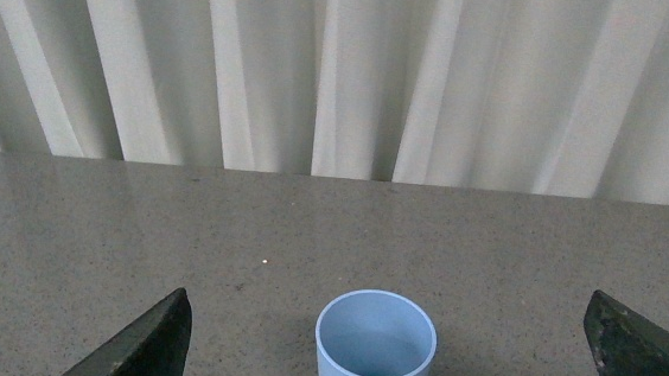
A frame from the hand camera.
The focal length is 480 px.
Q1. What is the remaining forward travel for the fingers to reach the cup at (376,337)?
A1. about 18.6cm

